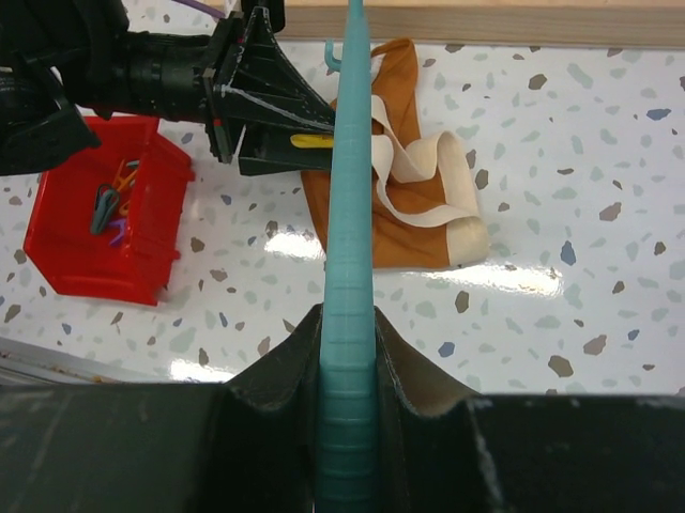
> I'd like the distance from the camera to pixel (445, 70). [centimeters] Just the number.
43.1
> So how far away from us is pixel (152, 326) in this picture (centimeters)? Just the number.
44.7
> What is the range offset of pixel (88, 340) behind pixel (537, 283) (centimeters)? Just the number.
8.3
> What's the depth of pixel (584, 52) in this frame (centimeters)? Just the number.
40.5
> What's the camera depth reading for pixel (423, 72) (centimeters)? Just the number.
43.6
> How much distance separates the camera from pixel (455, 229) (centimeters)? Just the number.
37.7
